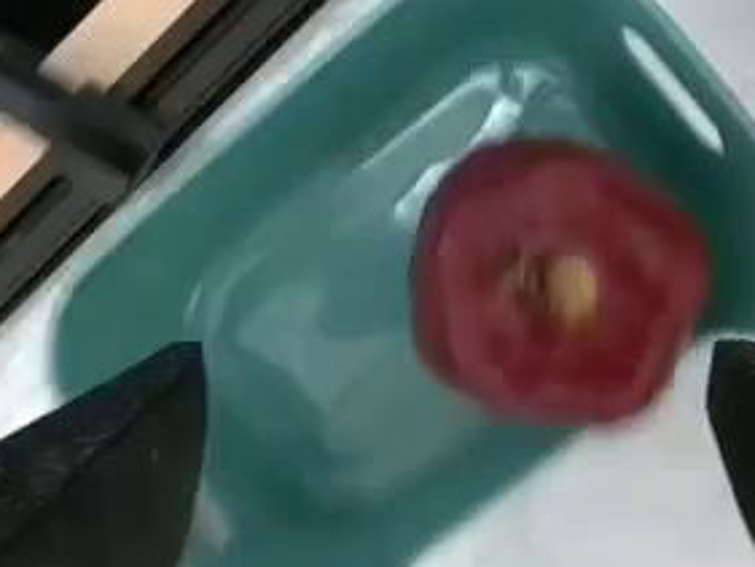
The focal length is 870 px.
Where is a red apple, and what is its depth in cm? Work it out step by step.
Location: (562, 253)
Edge pixels: (419, 233), (691, 335)
Size in the image = √((691 − 419)² + (335 − 233)²) = 290 px
True size ≈ 5.4 cm
Distance = focal length × true size ÷ size in the image = 870 × 5.4 ÷ 290 = 16.2 cm
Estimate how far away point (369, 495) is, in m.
0.240
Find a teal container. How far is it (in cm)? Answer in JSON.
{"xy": [519, 47], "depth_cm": 21.6}
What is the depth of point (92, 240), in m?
0.249
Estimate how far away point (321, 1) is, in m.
0.237
